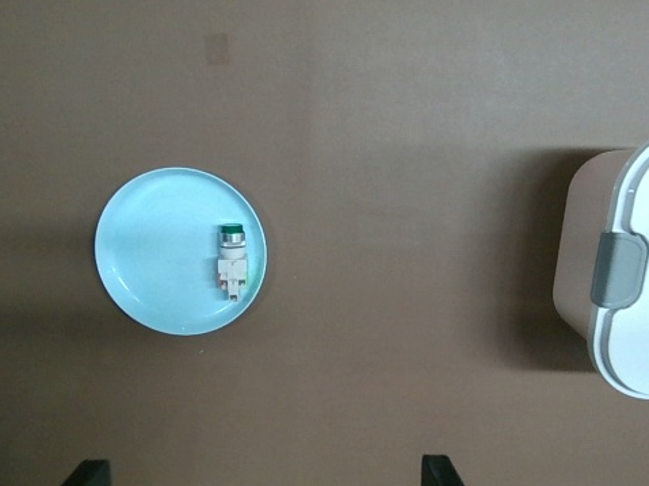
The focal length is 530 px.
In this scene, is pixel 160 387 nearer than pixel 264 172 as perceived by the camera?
No

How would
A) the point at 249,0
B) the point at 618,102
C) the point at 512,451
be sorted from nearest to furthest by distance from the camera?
1. the point at 249,0
2. the point at 618,102
3. the point at 512,451

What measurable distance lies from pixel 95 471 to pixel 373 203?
0.47 meters

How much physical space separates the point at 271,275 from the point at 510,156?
0.950 ft

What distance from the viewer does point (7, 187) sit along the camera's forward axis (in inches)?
21.86

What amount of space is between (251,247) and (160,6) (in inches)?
10.25

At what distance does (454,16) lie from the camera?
54.8 cm

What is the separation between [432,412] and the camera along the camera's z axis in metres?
0.63

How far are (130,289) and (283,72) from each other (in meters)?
0.29

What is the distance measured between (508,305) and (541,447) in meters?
0.19

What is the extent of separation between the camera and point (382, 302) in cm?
60.0

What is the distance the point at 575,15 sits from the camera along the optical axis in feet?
1.82

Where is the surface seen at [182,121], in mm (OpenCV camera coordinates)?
(-150, -128, 552)

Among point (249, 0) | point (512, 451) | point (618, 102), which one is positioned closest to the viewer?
point (249, 0)

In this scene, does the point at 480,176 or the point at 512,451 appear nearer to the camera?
the point at 480,176

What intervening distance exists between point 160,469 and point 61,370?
0.561 feet

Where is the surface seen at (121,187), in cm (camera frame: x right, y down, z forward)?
(-21.8, -5.9, 55.6)

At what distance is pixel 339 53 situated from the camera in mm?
548

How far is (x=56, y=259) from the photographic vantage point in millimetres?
572

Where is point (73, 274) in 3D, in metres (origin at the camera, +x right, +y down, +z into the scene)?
(-0.282, 0.035, 0.577)

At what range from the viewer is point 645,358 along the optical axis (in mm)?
463

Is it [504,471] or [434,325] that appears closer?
[434,325]

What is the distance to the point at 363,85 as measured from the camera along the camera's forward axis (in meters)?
0.56
